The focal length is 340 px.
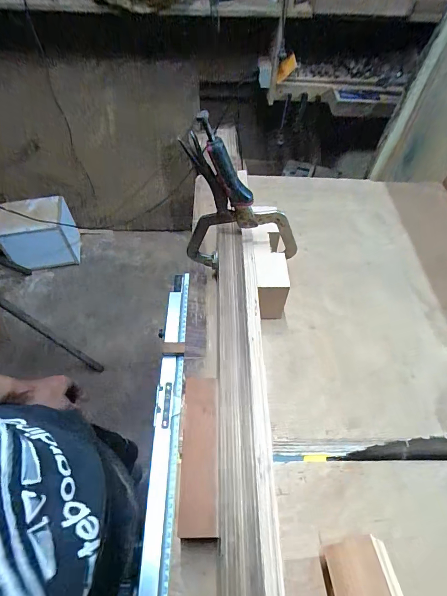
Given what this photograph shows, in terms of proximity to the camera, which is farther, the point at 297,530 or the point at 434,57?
the point at 434,57

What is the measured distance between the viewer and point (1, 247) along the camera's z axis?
1.649 meters

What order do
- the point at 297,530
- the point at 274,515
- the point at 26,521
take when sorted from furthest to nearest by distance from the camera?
the point at 297,530, the point at 274,515, the point at 26,521

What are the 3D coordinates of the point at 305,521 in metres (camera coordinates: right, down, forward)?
(0.094, 0.258, 0.388)

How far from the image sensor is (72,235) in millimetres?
1673

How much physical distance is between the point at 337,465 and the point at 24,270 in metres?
1.763

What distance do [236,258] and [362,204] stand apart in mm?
389

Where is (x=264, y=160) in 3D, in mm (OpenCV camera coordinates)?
(250, -843, 2059)

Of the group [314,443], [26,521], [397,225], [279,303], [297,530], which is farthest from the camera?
[397,225]

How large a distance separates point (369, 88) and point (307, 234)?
1187 mm

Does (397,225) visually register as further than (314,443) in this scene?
Yes

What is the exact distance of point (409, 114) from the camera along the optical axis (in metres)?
1.356

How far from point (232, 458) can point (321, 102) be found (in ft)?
5.316

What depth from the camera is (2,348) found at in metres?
1.227

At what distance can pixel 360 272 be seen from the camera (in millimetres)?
592

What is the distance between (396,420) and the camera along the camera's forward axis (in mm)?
459

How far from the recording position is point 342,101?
146.2cm

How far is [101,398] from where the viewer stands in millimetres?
1311

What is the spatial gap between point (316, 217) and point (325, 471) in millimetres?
463

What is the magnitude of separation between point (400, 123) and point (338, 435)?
56.41 inches

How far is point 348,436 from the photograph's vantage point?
0.446 metres

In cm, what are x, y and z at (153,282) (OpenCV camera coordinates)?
(-38.0, -8.3, 183.5)

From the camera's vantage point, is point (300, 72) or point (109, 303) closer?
point (300, 72)
